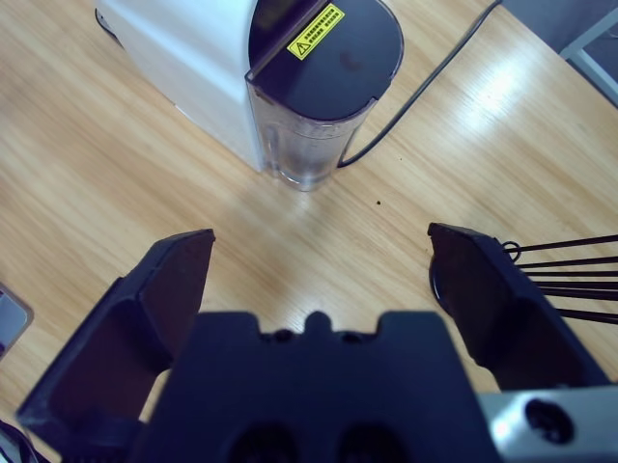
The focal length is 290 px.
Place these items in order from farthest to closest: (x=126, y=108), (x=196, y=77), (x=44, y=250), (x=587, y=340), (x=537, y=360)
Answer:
(x=587, y=340) > (x=126, y=108) > (x=44, y=250) > (x=196, y=77) > (x=537, y=360)

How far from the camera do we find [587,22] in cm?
136.8

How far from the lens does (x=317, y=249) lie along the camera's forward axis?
1.115 ft

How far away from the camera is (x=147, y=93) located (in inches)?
13.08

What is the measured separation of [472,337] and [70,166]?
0.410 meters

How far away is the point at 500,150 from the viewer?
14.99 inches

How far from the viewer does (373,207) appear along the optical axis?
353 mm

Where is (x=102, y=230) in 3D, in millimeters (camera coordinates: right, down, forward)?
(-234, -17, 312)

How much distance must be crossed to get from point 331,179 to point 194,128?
172 mm

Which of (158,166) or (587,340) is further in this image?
(587,340)

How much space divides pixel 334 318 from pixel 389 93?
0.293 metres

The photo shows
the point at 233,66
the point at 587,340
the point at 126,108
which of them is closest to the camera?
the point at 233,66

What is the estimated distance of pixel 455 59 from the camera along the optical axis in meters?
0.385

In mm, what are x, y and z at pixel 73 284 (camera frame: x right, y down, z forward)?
(-260, 41, 303)

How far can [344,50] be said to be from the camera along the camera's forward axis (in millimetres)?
183

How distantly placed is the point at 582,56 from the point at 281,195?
1760mm

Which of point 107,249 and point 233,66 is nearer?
point 233,66

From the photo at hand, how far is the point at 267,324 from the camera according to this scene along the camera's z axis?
324 mm

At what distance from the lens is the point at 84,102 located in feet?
1.057

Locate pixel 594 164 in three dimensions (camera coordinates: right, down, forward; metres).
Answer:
(0.394, -0.115, 0.397)

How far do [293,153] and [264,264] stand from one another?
0.140m

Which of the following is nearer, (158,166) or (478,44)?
(158,166)

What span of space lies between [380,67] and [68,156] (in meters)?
0.345
